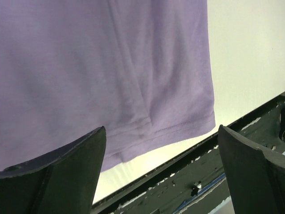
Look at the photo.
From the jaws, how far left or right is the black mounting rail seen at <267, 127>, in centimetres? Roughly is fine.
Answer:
Right 18 centimetres.
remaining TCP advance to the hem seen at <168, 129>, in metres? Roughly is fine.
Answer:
0.04 metres.
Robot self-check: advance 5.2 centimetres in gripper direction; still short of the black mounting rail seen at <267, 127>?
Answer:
Yes.
